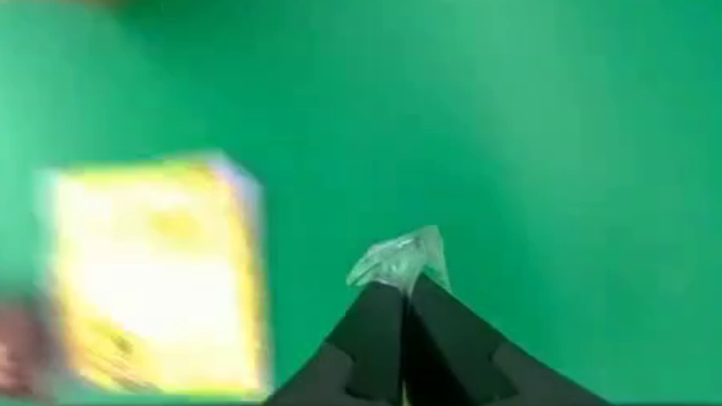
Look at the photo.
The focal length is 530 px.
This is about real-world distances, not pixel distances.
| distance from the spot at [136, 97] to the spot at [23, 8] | 0.064 meters |
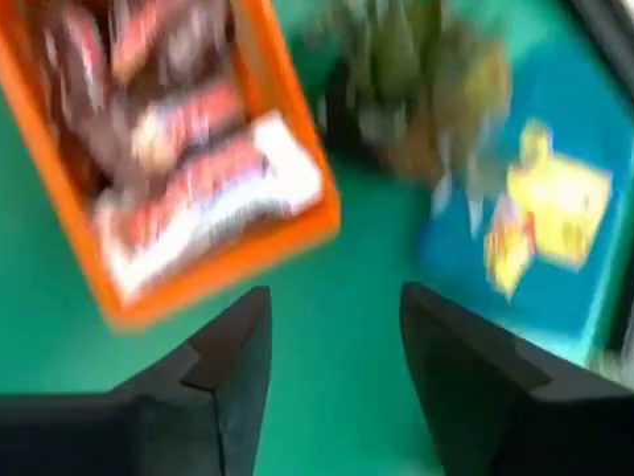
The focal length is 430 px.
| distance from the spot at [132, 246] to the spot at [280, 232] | 0.064 meters |
